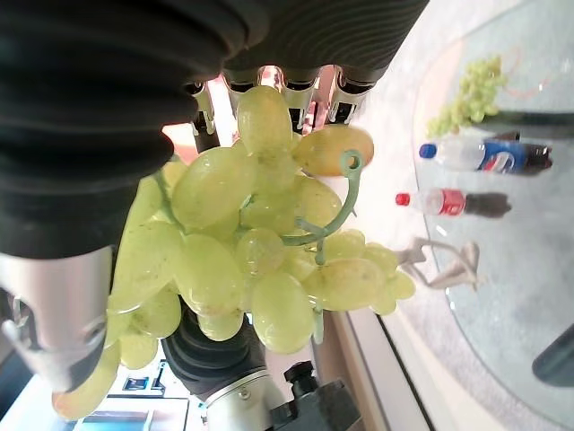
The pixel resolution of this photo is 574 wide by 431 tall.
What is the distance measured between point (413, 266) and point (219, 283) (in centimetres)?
66.7

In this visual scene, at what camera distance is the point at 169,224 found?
101mm

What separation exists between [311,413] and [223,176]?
0.169 meters

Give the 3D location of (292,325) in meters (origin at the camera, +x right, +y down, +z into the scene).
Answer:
(0.006, 0.034, 0.102)

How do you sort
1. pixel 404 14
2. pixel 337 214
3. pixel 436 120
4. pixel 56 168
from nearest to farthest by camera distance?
1. pixel 56 168
2. pixel 404 14
3. pixel 337 214
4. pixel 436 120

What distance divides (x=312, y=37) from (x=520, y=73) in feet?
2.395

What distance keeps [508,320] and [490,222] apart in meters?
0.202

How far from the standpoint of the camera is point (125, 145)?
5.2 centimetres

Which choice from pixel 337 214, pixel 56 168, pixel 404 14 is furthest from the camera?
pixel 337 214

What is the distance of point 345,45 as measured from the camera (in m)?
0.083

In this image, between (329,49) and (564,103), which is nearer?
(329,49)

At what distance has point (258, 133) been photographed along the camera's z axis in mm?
96

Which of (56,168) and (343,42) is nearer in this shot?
(56,168)

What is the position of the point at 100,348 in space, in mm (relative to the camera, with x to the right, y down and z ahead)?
(-43, 29, 70)

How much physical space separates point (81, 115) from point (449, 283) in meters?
0.778

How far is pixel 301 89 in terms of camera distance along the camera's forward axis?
116 mm

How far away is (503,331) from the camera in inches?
22.85

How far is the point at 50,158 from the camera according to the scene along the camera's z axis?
0.139ft

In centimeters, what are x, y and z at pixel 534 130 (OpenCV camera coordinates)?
(48.2, -18.8, 52.4)

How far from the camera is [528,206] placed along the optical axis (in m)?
0.531

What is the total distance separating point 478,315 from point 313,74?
0.743 metres

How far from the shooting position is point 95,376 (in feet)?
0.342

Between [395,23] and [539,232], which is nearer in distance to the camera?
[395,23]
